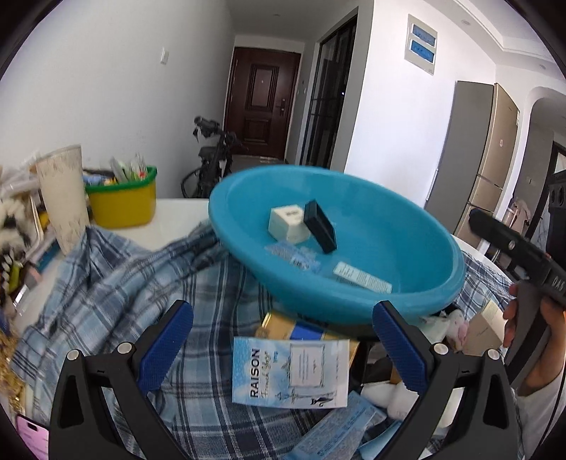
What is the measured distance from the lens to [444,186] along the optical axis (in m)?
1.468

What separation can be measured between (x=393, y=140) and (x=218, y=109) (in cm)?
255.7

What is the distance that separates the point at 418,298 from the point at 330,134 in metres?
2.278

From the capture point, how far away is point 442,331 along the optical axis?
0.161 meters

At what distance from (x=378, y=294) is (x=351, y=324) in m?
0.062

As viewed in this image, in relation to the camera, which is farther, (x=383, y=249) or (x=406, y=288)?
(x=383, y=249)

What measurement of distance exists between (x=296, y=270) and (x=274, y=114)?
4027 millimetres

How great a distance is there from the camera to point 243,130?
3569 mm

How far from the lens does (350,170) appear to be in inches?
59.26

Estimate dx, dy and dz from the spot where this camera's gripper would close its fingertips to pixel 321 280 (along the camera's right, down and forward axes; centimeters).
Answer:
(2.6, -0.7, 1.5)

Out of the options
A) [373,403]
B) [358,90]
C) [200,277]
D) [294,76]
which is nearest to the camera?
[373,403]

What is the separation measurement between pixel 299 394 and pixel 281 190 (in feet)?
1.033

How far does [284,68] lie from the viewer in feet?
9.811

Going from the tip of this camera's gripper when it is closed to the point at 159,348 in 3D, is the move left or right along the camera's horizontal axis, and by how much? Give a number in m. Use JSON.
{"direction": "left", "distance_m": 0.048}

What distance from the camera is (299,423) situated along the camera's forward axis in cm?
13.2

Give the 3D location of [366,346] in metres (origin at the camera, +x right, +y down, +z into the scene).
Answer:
(0.069, 0.088, 0.154)

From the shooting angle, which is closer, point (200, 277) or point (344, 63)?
point (200, 277)

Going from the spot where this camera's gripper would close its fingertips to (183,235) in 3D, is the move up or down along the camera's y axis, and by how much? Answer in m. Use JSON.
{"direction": "up", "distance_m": 0.041}

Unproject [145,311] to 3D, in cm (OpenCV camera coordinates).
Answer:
(-11.8, 6.2, 15.3)

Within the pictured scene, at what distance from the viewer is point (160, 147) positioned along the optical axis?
43.38 inches

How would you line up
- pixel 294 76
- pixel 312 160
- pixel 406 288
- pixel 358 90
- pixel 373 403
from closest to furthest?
pixel 373 403 < pixel 406 288 < pixel 358 90 < pixel 312 160 < pixel 294 76

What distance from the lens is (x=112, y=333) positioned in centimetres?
13.3

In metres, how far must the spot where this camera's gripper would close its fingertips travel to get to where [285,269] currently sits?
0.024

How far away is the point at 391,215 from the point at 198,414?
1.328ft

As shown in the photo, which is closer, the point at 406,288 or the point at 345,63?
the point at 406,288

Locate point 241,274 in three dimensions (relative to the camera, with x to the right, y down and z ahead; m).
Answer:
(-0.048, 0.042, 0.252)

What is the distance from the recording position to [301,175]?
38.9 cm
